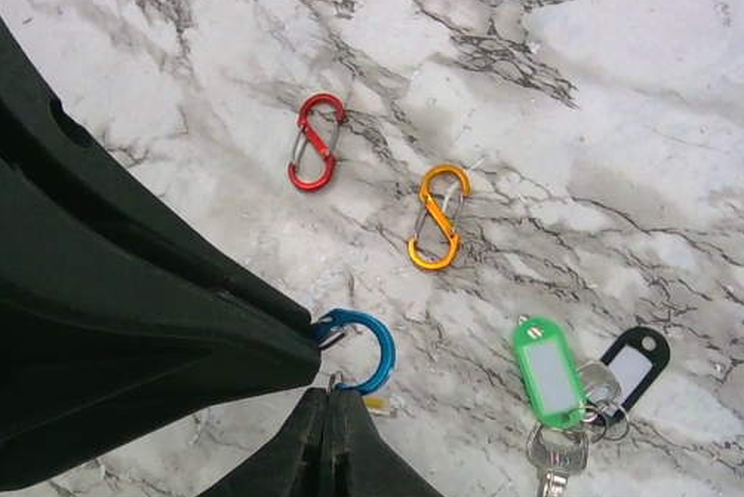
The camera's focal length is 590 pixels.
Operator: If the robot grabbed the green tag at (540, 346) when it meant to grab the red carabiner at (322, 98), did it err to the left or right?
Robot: Right
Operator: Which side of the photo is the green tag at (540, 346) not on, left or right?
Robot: Left
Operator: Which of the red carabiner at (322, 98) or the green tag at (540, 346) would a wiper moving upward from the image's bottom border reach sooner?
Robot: The green tag
